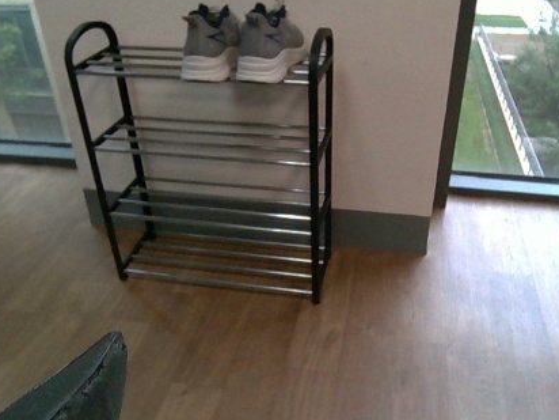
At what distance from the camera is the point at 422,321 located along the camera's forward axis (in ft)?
3.741

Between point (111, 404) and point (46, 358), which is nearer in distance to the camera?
point (111, 404)

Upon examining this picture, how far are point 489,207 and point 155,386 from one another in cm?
104.9

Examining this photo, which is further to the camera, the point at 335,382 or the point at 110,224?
the point at 110,224

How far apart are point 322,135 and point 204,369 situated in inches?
23.13

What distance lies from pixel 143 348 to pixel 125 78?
2.132 feet

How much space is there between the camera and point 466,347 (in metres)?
1.070

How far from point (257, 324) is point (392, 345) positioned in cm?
28.9

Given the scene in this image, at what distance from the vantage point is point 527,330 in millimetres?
1101

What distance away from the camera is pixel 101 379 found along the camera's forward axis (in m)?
0.088

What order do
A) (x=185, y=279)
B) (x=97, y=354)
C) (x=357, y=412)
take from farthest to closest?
(x=185, y=279), (x=357, y=412), (x=97, y=354)

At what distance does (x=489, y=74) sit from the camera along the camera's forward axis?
1529 mm

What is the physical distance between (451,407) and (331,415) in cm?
21.8

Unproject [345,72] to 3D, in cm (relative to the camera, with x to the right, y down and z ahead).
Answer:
(14.6, -30.2, 119.8)

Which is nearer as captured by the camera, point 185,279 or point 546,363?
point 546,363

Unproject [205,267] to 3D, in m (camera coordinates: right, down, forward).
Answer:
(-0.179, 0.140, 1.325)

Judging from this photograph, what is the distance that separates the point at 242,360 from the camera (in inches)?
41.95

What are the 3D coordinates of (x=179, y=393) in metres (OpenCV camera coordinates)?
(-0.185, 0.342, 1.003)

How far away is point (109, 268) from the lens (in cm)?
135.1

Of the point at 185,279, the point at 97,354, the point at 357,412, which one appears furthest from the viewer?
the point at 185,279

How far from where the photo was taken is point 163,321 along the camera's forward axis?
1.171m

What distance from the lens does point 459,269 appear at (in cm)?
129.1

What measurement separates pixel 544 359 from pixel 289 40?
0.798 meters
